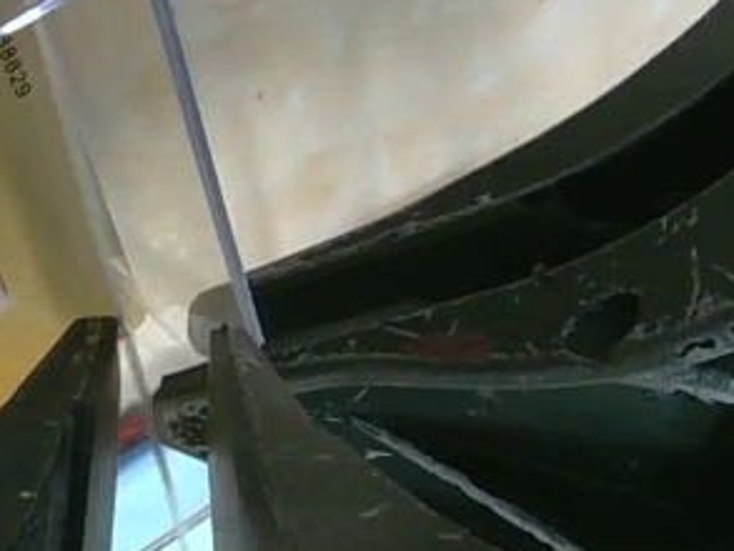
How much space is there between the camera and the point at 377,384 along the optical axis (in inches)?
5.53

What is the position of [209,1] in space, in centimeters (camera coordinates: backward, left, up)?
(-19.6, 2.9, 5.1)

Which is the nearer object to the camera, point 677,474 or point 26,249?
point 677,474

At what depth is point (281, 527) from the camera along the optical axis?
8.1 centimetres

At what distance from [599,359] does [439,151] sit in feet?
0.480

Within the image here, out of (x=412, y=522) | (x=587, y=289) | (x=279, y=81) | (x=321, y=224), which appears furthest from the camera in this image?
(x=321, y=224)

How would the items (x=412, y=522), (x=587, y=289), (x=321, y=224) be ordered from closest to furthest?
(x=412, y=522) < (x=587, y=289) < (x=321, y=224)

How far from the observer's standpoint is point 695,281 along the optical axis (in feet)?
0.367

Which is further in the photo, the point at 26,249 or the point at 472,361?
the point at 26,249

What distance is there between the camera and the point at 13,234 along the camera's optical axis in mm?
163

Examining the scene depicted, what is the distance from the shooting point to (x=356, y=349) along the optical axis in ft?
0.473

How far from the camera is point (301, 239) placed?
0.247 m

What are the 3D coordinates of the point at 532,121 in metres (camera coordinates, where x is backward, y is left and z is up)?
(-0.275, -0.039, 0.038)

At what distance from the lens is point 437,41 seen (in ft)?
0.785

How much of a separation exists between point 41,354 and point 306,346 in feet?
0.175

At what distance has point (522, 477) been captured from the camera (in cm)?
14.8

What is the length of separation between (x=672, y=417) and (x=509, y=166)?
40 mm

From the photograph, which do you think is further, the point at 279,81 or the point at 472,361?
the point at 279,81

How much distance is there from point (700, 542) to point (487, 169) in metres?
0.054

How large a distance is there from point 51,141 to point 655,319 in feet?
0.302

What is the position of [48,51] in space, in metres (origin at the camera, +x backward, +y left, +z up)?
(-0.156, 0.048, 0.034)

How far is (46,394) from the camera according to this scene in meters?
0.112

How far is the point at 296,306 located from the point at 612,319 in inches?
2.27
